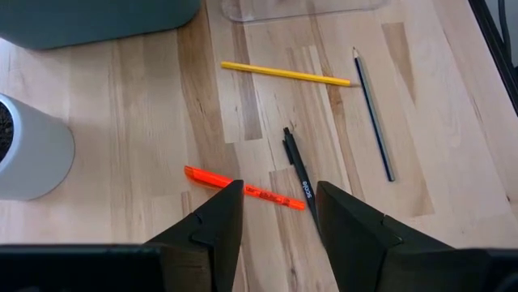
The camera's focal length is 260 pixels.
To bring the tool in line with the white pot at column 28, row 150, nudge it left.
The distance from the camera to the black pen is 29.4 cm.
The forward distance from the fingertips along the tool axis to the white pot is 12.5 cm.
